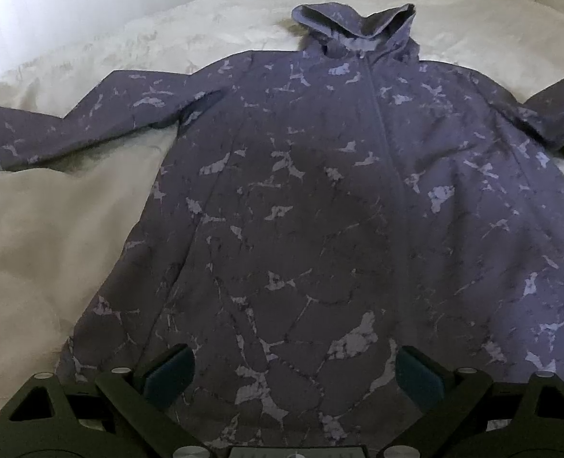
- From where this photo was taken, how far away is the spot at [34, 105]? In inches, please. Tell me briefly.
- From the lens, the spot at [34, 105] is about 16.9 inches away.
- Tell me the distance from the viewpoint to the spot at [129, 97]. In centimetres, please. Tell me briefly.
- Seen from the camera, the spot at [129, 97] lies at a depth of 38.5 centimetres.
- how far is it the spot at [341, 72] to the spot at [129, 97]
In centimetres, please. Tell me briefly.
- The estimated distance from the spot at [129, 97] to the spot at [341, 72] is 29.1 centimetres.
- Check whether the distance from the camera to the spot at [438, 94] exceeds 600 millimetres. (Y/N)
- N.
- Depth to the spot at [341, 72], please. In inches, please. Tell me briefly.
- The camera sees the spot at [341, 72] at a depth of 19.0 inches.
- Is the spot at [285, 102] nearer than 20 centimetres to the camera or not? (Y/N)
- N.
